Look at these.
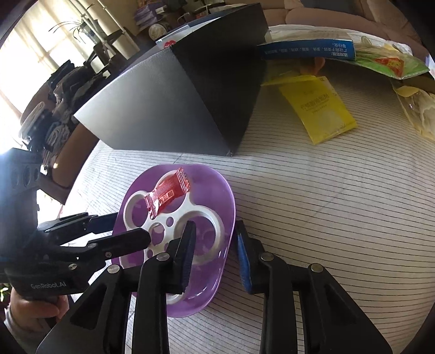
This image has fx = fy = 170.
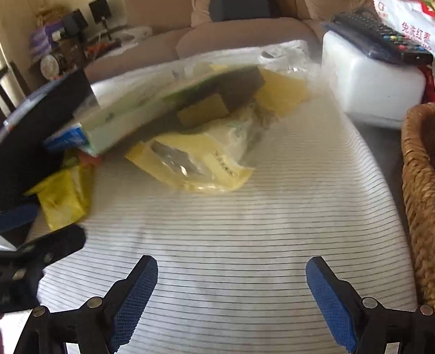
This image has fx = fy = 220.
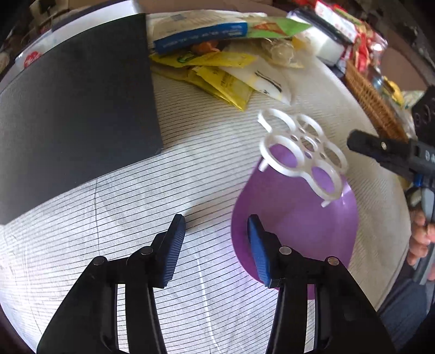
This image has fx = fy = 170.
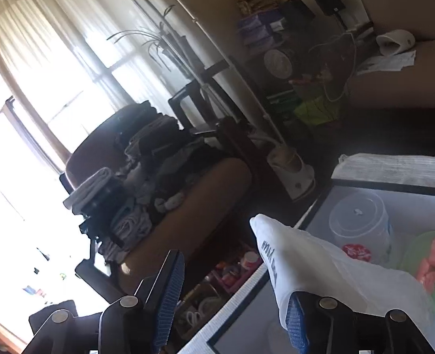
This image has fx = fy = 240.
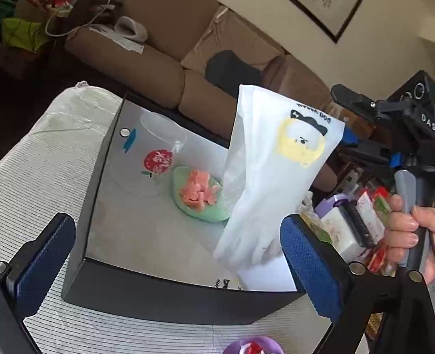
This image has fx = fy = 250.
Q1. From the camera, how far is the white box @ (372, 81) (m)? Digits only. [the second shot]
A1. 0.177

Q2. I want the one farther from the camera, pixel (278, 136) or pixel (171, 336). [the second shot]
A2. pixel (278, 136)

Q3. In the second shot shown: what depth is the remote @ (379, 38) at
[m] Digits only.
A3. 0.150

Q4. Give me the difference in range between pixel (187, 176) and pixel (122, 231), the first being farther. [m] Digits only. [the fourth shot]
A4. 0.134

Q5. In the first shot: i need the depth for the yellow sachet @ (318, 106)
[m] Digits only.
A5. 0.126

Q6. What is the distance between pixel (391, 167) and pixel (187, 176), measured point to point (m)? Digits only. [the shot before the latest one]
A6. 0.748

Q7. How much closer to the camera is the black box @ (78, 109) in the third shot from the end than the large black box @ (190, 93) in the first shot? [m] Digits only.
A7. 0.041

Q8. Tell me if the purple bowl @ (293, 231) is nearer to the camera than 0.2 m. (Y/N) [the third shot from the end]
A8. Y

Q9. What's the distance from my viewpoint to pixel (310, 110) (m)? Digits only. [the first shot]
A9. 0.130

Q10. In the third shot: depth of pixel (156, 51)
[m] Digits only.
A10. 0.170

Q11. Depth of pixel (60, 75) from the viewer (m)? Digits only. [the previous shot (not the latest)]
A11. 1.195

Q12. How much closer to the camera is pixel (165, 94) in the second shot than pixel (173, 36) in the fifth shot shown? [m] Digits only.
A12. 1.116

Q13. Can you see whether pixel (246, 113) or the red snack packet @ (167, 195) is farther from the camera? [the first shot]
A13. pixel (246, 113)

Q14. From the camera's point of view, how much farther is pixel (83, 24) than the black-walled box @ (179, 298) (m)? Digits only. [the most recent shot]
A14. 0.625

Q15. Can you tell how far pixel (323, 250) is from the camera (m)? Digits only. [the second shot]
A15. 0.138

